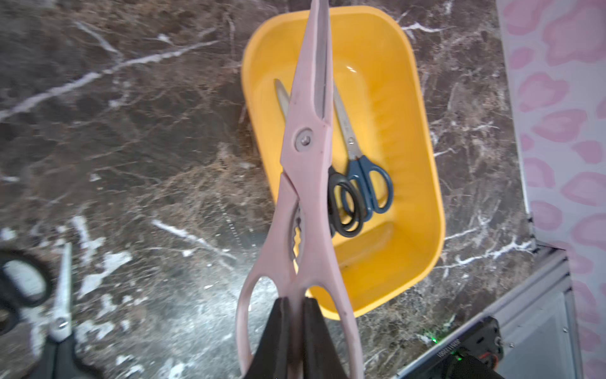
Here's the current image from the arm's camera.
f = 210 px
Q1. Report the depth value at the spot at pixel [86, 135]. (in cm)
A1. 18.2

Q2. Camera distance of the spot at pixel [215, 327] (cm)?
A2. 21.7

Q3. In terms of distance to the camera, which is greater: the spot at pixel [178, 65] or the spot at pixel [394, 156]?
A3. spot at pixel [394, 156]

Q4. Is the spot at pixel [417, 41] or the spot at pixel [169, 133] the nearer one?
A4. spot at pixel [169, 133]

